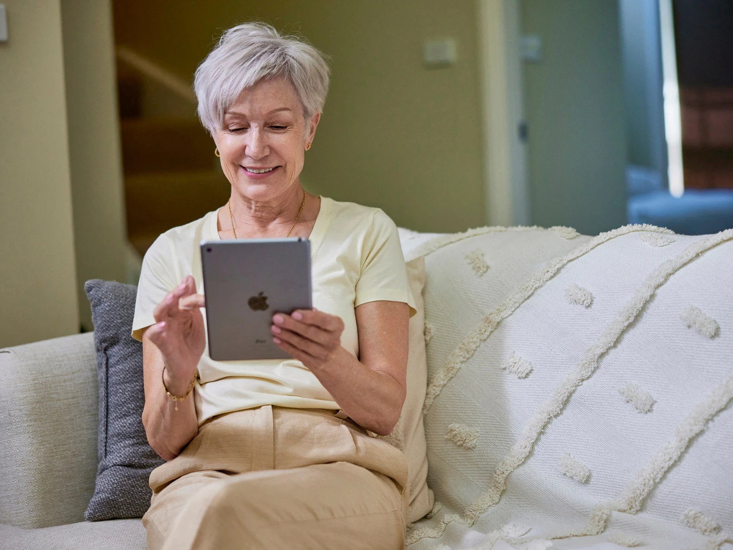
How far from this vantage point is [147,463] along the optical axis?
146cm

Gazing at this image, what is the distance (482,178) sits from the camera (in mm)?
3713

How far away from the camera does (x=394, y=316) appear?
132 centimetres

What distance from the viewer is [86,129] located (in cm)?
245

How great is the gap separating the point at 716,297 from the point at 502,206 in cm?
251

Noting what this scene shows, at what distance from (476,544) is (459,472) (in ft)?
0.61

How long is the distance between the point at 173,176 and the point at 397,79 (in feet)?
4.43

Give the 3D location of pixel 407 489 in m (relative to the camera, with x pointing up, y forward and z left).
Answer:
(-0.38, 1.32, -0.07)

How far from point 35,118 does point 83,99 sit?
0.42 metres

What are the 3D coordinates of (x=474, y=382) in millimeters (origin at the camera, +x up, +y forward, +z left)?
(-212, 1450, -213)

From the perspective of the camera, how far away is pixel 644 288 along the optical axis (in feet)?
4.29

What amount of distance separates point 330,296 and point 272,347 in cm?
24

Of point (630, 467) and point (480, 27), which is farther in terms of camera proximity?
point (480, 27)

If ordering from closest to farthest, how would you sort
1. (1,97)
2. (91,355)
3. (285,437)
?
(285,437), (91,355), (1,97)

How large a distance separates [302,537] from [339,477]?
12 cm

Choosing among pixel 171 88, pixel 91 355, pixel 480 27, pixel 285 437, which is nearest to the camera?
pixel 285 437

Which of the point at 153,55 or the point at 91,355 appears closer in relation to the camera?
the point at 91,355

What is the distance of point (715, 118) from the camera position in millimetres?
3918

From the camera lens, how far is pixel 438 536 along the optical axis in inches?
53.2

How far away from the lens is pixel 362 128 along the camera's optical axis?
12.9 ft

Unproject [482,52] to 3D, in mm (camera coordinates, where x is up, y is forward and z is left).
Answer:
(1091, 3617, -569)

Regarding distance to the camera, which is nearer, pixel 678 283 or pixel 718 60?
pixel 678 283

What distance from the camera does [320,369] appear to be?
3.70 feet
